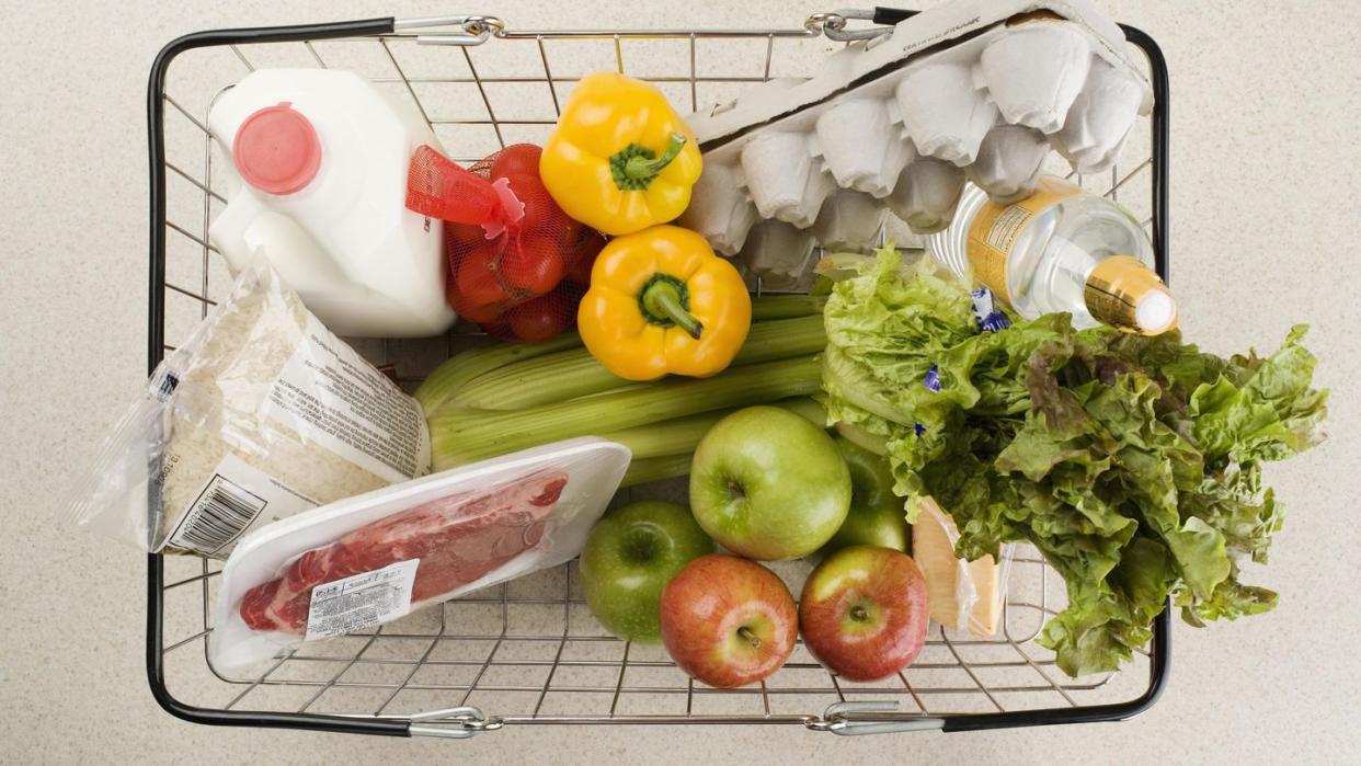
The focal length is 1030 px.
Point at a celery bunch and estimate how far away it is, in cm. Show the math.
Pixel: (619, 406)
Edge pixels: (427, 418), (820, 369)
Size in the image = √((820 - 427)² + (418 - 369)²) = 396 px
Real size ≈ 20.9 cm
Distance = focal length · real size / size in the image = 1030 · 20.9 / 396 = 54.4 cm
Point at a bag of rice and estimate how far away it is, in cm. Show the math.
Pixel: (251, 429)
Edge pixels: (71, 507), (378, 372)
Size in the image = √((378 - 71)² + (507 - 372)²) = 335 px
Real size ≈ 14.6 cm
Distance = focal length · real size / size in the image = 1030 · 14.6 / 335 = 44.9 cm
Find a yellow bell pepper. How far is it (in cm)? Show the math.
Pixel: (663, 306)
Edge pixels: (581, 301), (750, 311)
Size in the image = √((750 - 581)² + (311 - 301)²) = 169 px
Real size ≈ 8.2 cm
Distance = focal length · real size / size in the image = 1030 · 8.2 / 169 = 50.0 cm
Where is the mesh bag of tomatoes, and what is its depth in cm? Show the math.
Pixel: (505, 242)
Edge pixels: (427, 146), (567, 328)
Size in the image = √((567 - 427)² + (328 - 146)²) = 230 px
Real size ≈ 11.3 cm
Distance = focal length · real size / size in the image = 1030 · 11.3 / 230 = 50.6 cm
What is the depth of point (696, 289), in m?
0.497
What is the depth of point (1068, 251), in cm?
47.2
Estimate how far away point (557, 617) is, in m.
0.599
